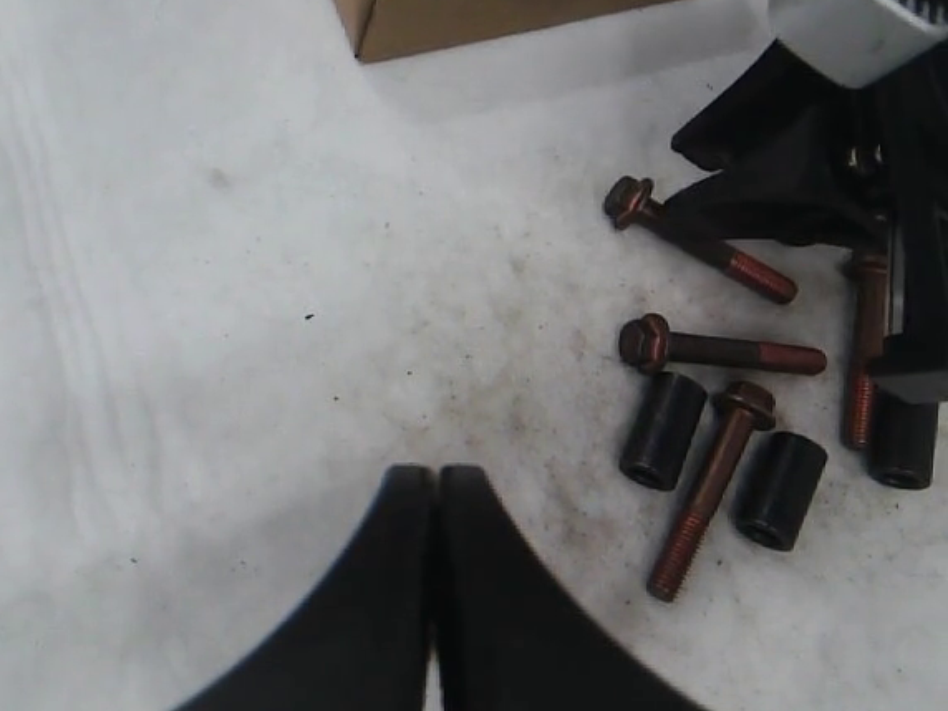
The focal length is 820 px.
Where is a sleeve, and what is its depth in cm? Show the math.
Pixel: (665, 431)
Endpoints: (643, 484), (683, 377)
Apparent span = sqrt((683 - 643)**2 + (484 - 377)**2) = 114 px
Real span ~ 3.6 cm
Depth = focal length * real span / apparent span = 820 * 3.6 / 114 = 25.9 cm
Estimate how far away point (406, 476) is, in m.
0.111
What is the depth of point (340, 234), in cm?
26.7
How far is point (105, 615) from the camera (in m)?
0.218
